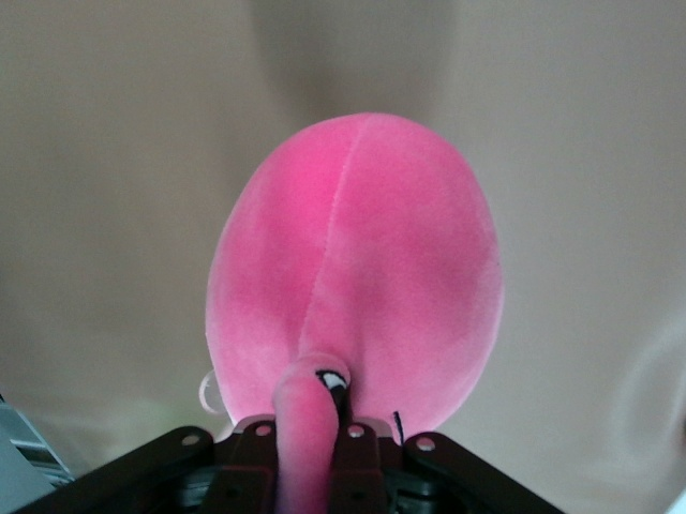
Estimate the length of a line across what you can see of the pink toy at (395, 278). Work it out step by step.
Physical size ~ 13.7 cm
Edges: (216, 371), (493, 228)
Size in the image = sqrt((493 - 216)**2 + (371 - 228)**2) = 312 px
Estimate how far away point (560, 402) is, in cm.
52.6
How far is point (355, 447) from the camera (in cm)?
11.0
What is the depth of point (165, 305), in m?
0.57
